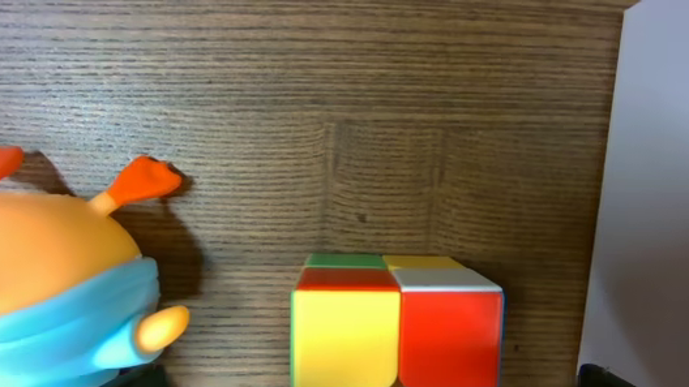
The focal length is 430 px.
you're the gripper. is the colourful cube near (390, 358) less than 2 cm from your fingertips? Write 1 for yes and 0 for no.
1
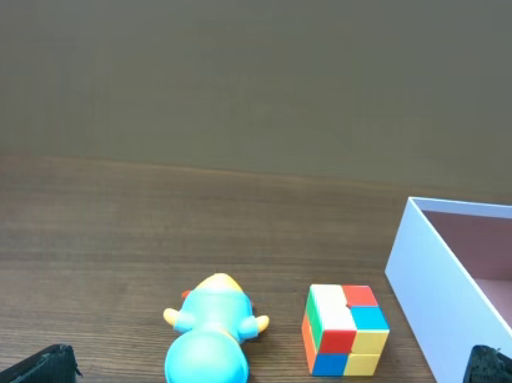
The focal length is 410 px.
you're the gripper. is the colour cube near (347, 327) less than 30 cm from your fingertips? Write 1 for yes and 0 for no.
1
